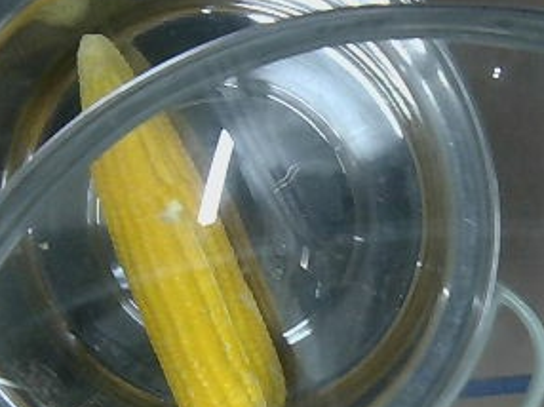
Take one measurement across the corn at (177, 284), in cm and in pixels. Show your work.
True size ≈ 4.7 cm
Edges: (137, 302), (237, 259)
Size in pixels = sqrt((237 - 137)^2 + (302 - 259)^2) = 109 px
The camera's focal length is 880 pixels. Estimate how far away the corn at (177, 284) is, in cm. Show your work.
Distance = focal length * true size / size in pixels = 880 * 4.7 / 109 = 37.9 cm
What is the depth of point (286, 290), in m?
0.407
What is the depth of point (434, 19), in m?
0.194
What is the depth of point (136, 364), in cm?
39.2
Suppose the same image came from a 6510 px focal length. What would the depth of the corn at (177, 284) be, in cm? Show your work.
Distance = focal length * true size / size in pixels = 6510 * 4.7 / 109 = 280.7 cm
